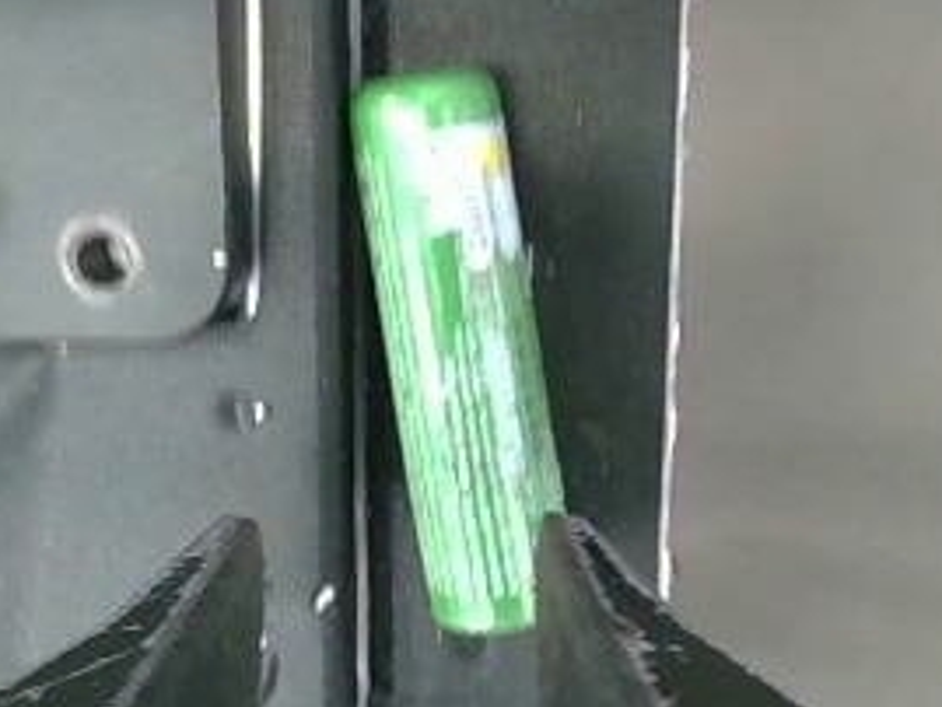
The green capsule — how long is it (centimeters)? Round it. Reply in plain English.

7 centimeters or so.

What's the grasp width for the green capsule (centimeters)? Round it. Reply in plain English.

2 centimeters or so.

